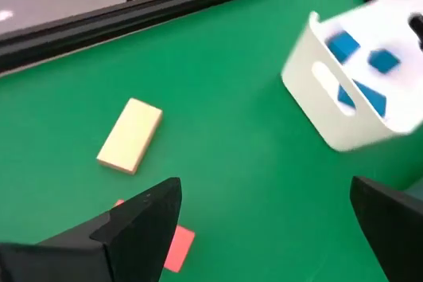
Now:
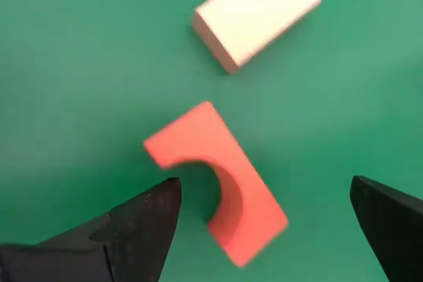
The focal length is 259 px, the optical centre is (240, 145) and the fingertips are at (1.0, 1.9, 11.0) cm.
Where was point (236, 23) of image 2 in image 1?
[120, 150]
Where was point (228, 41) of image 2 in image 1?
[119, 161]
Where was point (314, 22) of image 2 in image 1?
[168, 125]
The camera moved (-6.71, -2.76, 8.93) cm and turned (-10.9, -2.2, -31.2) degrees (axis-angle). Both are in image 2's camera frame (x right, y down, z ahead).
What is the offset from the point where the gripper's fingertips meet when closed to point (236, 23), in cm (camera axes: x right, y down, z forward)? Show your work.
In image 1: (120, 150)
Lens distortion: small
Without the rotation = (120, 150) rotated by (10.9, 2.2, 31.2) degrees = (155, 41)
Disparity in x = 155 - 236 = -81 px
Pixels from centre = 155 - 240 = -85 px
Depth = (focal length * move right - pixels from centre * move ahead) / disparity = (259 * (-6.71) - (-85) * 8.93) / (-81) = (-1737.89 - (-759.05)) / (-81) = -978.84 / (-81) = 12.1 cm
Right of the camera = (x - centre x) * depth / focal length = (236 - 240) * 12.1 / 259 = -0.2 cm
Down from the camera = (y - centre y) * depth / focal length = (23 - 145) * 12.1 / 259 = -5.7 cm
From the fingertips = (right, down, depth) - fingertips = (-0.2, -5.7, 12.1) - (1.0, 1.9, 11.0) = (-1.2, -7.6, 1.1) cm
Between the fingers? no
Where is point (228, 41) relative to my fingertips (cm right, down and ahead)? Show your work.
In image 1: (119, 161)
Lens distortion: small
Without the rotation = (119, 161) rotated by (10.9, 2.2, 31.2) degrees = (150, 51)
Disparity in x = 150 - 228 = -78 px
Pixels from centre = 150 - 240 = -90 px
Depth = (focal length * move right - pixels from centre * move ahead) / disparity = (259 * (-6.71) - (-90) * 8.93) / (-78) = (-1737.89 - (-803.7)) / (-78) = -934.19 / (-78) = 12.0 cm
Right of the camera = (x - centre x) * depth / focal length = (228 - 240) * 12.0 / 259 = -0.6 cm
Down from the camera = (y - centre y) * depth / focal length = (41 - 145) * 12.0 / 259 = -4.8 cm
From the fingertips = (right, down, depth) - fingertips = (-0.6, -4.8, 12.0) - (1.0, 1.9, 11.0) = (-1.6, -6.7, 1.0) cm
Between the fingers? no
